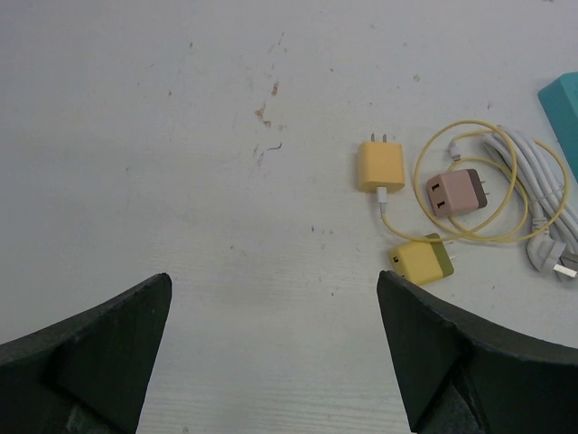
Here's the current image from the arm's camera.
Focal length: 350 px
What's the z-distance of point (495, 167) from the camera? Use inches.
Its depth is about 14.9 inches.
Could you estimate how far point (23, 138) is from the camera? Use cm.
It's roughly 32.7 centimeters from the lens.
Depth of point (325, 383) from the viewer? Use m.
Its depth is about 0.304 meters.
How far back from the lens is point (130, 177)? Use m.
0.329 meters or so.
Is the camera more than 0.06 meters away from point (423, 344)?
Yes.
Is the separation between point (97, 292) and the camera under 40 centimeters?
Yes.
